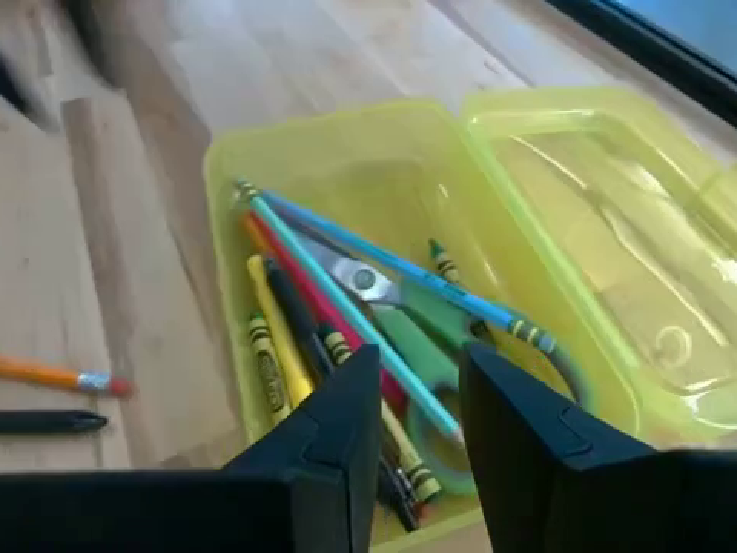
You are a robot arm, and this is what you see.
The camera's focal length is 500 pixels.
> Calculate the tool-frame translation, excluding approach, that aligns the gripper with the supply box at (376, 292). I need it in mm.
left: 7 mm and down: 34 mm
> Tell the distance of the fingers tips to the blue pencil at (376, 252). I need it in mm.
roughly 144 mm
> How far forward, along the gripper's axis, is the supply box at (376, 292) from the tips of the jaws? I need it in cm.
roughly 12.5 cm
